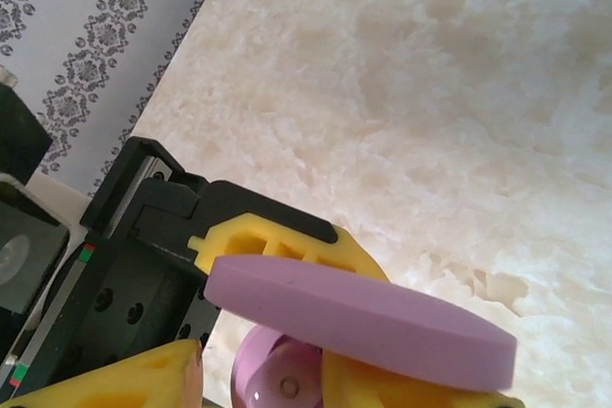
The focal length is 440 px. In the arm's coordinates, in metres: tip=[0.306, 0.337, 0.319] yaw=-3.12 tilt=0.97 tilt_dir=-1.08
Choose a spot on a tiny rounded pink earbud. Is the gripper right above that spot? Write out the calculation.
Tiny rounded pink earbud: at (283, 396)
Going straight down, the gripper lands at: (287, 361)
Error right in the picture ~ -0.002 m
Error up in the picture ~ -0.008 m
Picture right, in the arm's axes = (cos(yaw), sin(yaw)) = (cos(-3.12), sin(-3.12)) = (-1.000, -0.022)
Picture up, in the arm's axes = (-sin(yaw), cos(yaw)) = (0.022, -1.000)
Move = error right * picture right + error up * picture up = -0.002 * (-1.000, -0.022) + (-0.008) * (0.022, -1.000) = (0.002, 0.008) m
New position = tip + move = (0.306, 0.337) + (0.002, 0.008) = (0.308, 0.345) m
Length of the move = sqrt(0.002**2 + 0.008**2) = 0.008 m
Lined up (within 0.02 m)? 0.008 < 0.02, so yes
